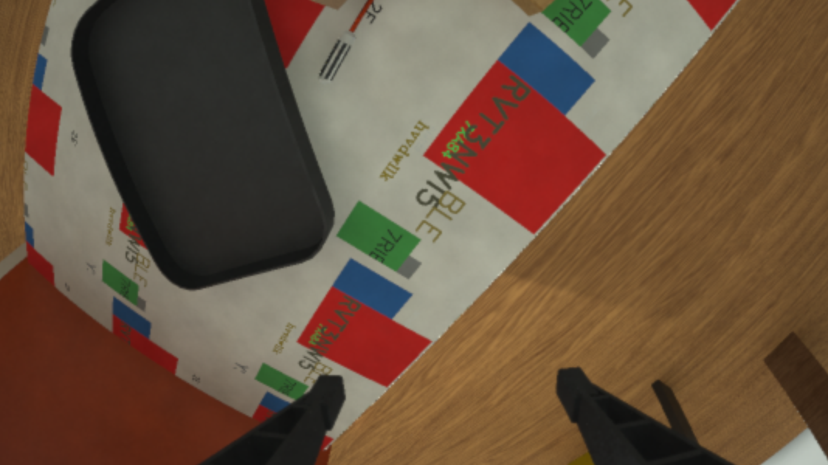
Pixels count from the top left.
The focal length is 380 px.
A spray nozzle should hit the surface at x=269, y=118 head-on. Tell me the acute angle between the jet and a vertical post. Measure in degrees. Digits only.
0
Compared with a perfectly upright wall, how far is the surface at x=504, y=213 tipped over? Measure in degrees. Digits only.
90
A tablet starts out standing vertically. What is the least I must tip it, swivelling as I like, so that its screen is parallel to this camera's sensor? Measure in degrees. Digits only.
63
